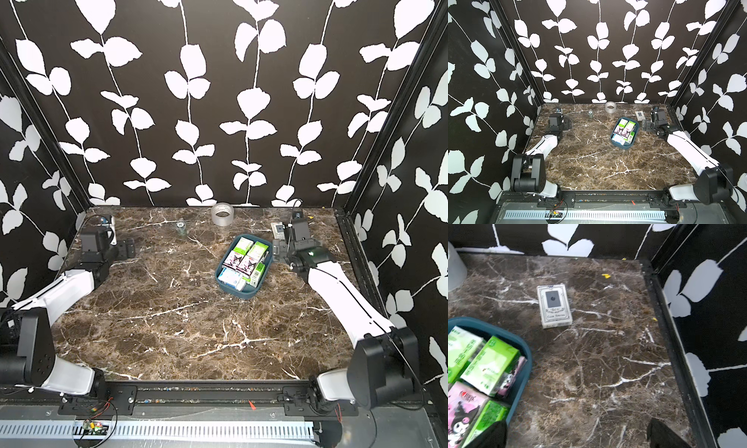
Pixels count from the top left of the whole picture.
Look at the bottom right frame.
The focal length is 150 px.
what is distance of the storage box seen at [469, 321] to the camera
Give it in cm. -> Approximately 20.7 centimetres.
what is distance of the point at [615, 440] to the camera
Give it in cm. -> Approximately 27.0 centimetres.
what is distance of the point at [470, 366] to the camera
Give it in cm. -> Approximately 19.0 centimetres.
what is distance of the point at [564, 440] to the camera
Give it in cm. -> Approximately 24.3 centimetres.
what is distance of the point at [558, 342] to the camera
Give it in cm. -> Approximately 30.7 centimetres.
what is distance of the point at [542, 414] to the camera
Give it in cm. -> Approximately 24.6 centimetres.
